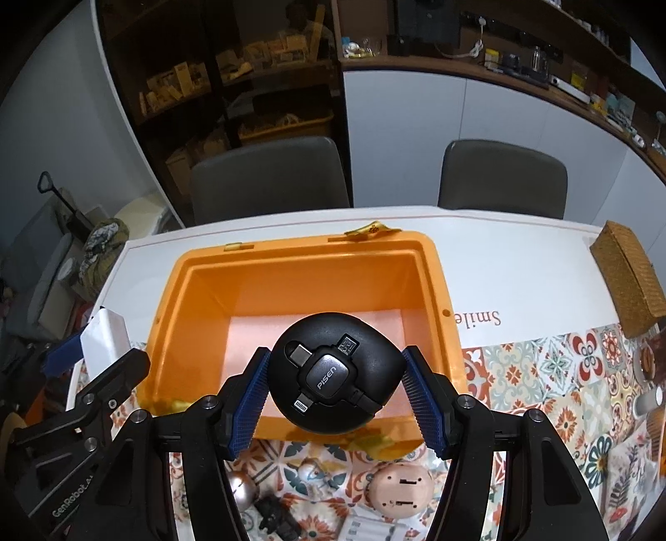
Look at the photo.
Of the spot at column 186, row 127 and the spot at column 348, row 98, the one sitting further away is the spot at column 186, row 127.
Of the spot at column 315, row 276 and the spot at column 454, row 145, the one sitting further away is the spot at column 454, row 145.
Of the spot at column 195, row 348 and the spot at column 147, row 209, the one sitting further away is the spot at column 147, row 209.
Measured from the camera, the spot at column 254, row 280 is 295mm away.
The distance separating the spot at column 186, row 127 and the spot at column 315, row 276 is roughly 1247mm.
